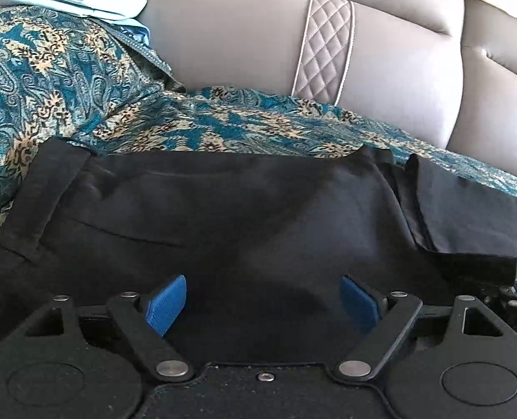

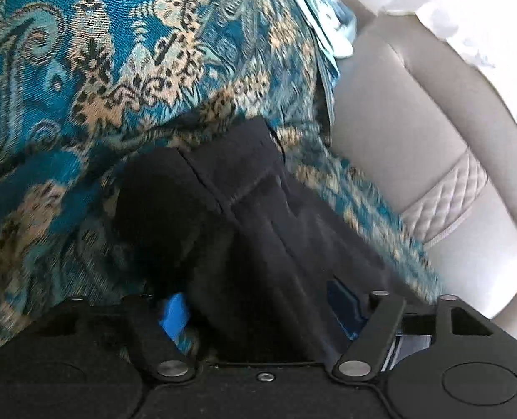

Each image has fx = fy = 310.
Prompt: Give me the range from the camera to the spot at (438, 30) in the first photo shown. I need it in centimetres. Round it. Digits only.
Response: 50

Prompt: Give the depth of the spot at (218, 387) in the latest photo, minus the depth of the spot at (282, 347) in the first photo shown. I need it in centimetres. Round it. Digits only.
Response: -9

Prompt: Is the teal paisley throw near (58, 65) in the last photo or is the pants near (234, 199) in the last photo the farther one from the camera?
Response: pants

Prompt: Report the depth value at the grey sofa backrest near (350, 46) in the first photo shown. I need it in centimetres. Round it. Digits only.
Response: 47

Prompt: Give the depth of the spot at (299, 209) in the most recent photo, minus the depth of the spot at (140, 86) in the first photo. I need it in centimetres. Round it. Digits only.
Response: -21

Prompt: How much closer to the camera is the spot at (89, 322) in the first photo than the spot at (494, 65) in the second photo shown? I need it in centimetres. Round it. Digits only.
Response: 39

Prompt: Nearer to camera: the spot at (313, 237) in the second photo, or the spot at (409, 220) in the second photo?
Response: spot at (313, 237) in the second photo

